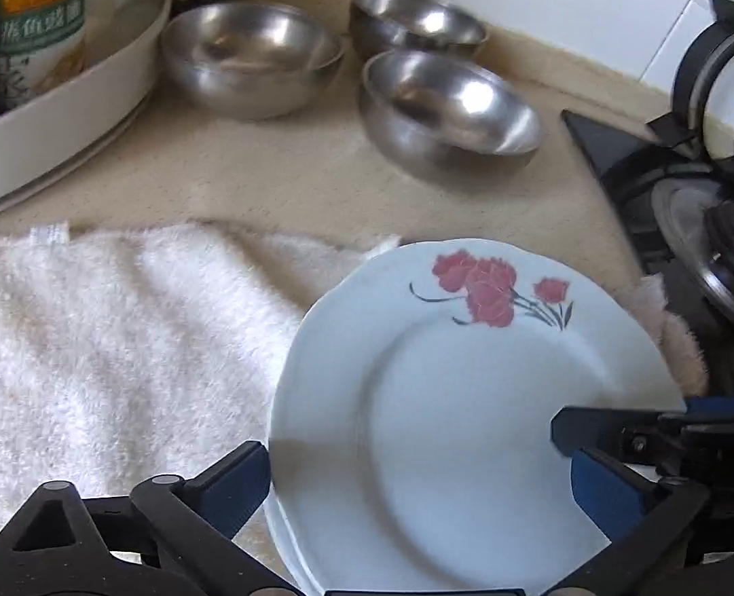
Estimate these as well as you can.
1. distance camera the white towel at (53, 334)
Looking through the camera, the white towel at (53, 334) is about 18.1 cm away.
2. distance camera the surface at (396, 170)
Looking through the camera, the surface at (396, 170) is about 31.1 cm away.
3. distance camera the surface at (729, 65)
Looking through the camera, the surface at (729, 65) is about 44.3 cm away.
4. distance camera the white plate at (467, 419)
Looking through the camera, the white plate at (467, 419) is about 16.3 cm away.
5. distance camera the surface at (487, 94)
Looking through the camera, the surface at (487, 94) is about 31.4 cm away.
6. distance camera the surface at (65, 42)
Looking through the camera, the surface at (65, 42) is about 20.5 cm away.
